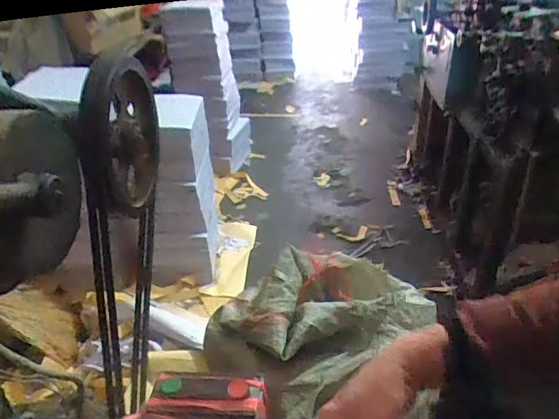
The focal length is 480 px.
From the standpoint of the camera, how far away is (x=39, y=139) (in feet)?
2.98

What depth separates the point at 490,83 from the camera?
155.6 centimetres

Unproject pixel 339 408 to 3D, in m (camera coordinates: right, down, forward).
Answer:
(0.049, 0.163, 0.396)

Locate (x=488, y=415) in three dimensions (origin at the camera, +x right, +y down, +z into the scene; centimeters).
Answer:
(18.0, 17.8, 41.7)

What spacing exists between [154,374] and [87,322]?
556 mm

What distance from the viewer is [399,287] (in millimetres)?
1023

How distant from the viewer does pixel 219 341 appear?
0.98 m

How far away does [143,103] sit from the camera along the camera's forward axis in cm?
125.3

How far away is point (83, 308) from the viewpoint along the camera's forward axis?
182.7cm

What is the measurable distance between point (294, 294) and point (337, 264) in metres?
0.10

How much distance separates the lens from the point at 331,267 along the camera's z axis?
94.4 cm

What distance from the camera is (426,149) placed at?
109.19 inches

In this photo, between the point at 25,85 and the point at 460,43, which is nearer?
the point at 460,43

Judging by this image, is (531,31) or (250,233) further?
(250,233)

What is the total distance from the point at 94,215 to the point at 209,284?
1.10m

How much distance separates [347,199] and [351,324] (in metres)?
2.04

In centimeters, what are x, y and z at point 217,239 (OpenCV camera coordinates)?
(-30.2, 14.4, 234.7)

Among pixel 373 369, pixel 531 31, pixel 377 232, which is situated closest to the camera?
pixel 373 369

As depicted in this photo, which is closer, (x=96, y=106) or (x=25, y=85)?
(x=96, y=106)

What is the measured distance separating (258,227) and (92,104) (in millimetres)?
1671

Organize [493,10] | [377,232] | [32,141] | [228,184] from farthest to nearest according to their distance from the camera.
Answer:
[228,184] → [377,232] → [493,10] → [32,141]

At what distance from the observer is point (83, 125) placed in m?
0.92

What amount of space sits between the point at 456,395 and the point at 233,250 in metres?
1.96
